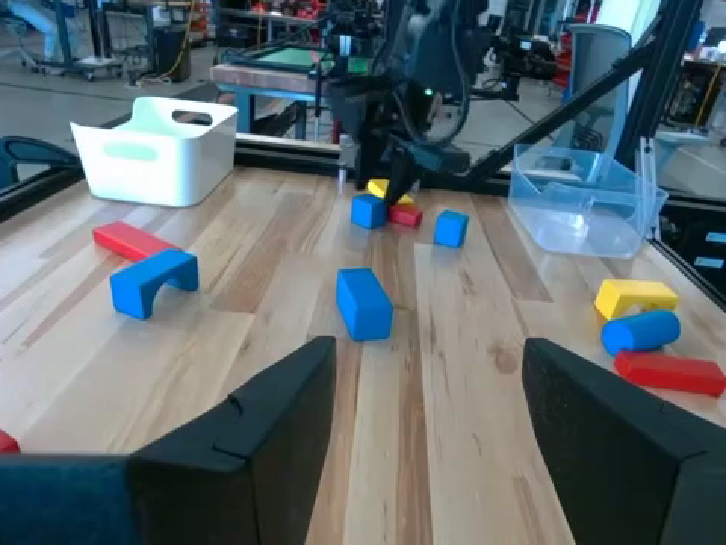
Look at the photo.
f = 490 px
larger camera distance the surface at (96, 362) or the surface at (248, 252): The surface at (248, 252)
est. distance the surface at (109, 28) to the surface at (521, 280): 534.5 centimeters
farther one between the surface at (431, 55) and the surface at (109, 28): The surface at (109, 28)
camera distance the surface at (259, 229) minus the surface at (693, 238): -18.2 centimeters
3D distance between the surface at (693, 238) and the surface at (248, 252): 66.7 centimeters
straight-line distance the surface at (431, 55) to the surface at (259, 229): 25.2 centimeters
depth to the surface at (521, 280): 49.0 centimeters
